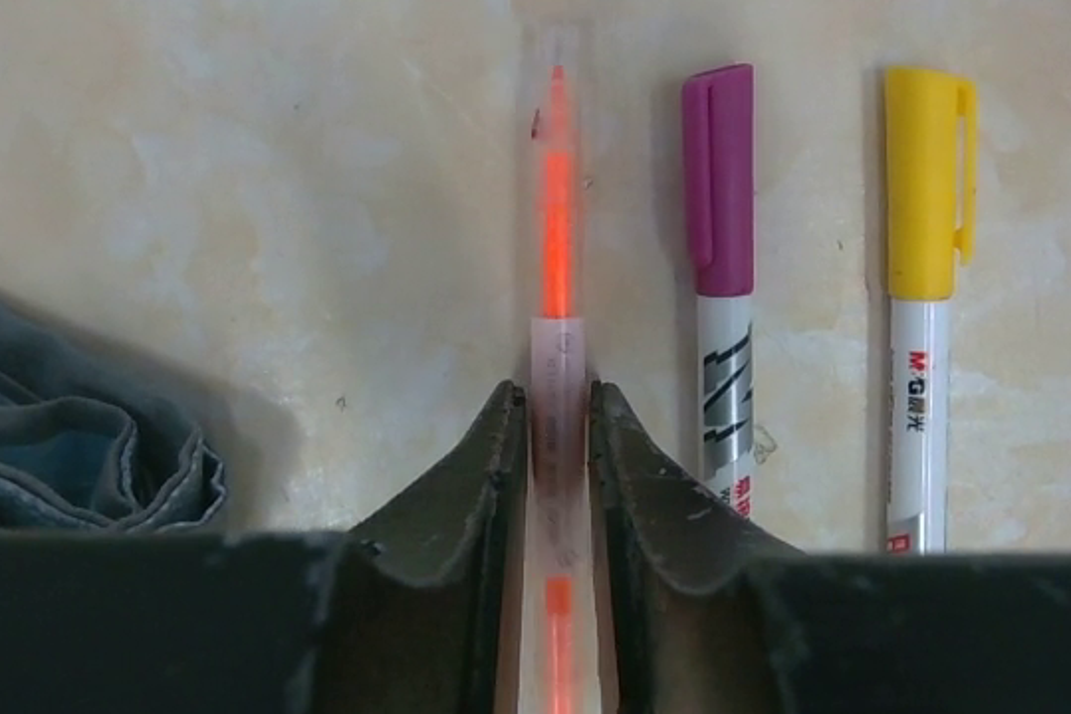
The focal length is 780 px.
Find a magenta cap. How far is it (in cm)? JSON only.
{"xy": [716, 100], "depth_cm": 13.4}
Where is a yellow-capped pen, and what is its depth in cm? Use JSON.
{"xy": [933, 125], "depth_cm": 13.4}
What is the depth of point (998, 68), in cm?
14.2
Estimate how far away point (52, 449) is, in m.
0.135
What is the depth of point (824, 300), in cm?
14.9
